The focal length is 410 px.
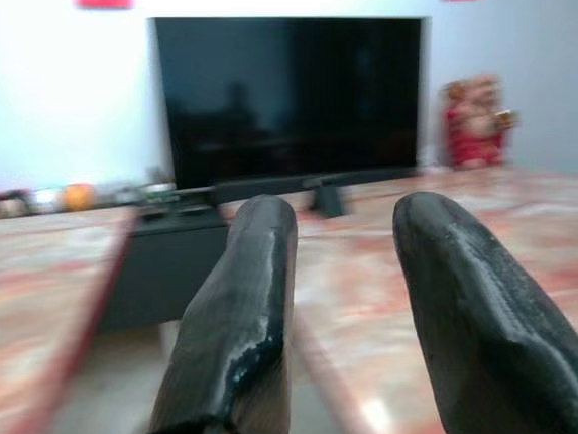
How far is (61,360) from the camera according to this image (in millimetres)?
376

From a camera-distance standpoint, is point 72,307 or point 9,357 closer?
point 9,357

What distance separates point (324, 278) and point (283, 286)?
441 mm

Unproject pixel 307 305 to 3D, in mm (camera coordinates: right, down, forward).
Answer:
(19, 95, 442)

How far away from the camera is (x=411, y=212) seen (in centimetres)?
8.9

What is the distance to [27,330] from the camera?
430 mm

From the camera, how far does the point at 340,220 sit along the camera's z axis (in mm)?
718

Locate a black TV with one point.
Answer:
[287, 92]

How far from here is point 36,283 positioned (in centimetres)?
55.4

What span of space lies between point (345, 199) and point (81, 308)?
536 millimetres

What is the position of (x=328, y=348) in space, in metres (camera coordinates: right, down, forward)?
(0.035, 0.117, 0.365)

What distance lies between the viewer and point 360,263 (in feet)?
1.748

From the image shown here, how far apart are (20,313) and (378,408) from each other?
0.414m

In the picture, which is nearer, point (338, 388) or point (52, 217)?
point (338, 388)

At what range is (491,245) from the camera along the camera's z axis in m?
0.071

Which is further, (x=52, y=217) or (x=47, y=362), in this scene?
(x=52, y=217)

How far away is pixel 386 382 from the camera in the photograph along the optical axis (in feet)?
1.037

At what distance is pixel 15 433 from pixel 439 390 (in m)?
0.336
